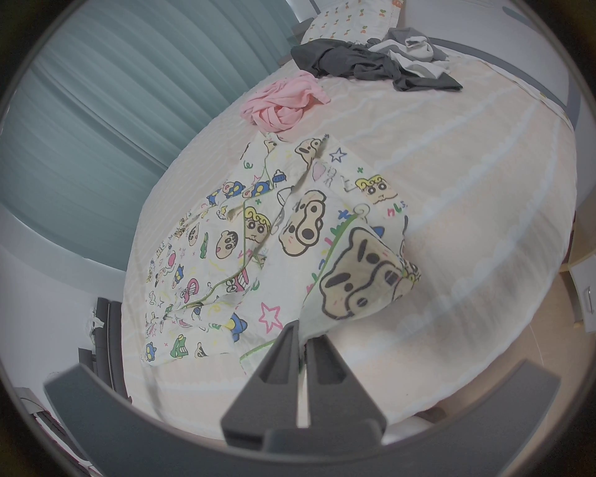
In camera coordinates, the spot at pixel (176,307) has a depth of 24.1 centimetres.
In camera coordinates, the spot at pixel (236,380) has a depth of 15.1 centimetres.
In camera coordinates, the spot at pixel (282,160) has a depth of 20.8 centimetres.
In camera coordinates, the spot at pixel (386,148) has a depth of 17.7 centimetres.
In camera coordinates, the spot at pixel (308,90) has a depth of 26.9 centimetres.
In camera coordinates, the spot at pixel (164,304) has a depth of 28.4 centimetres.
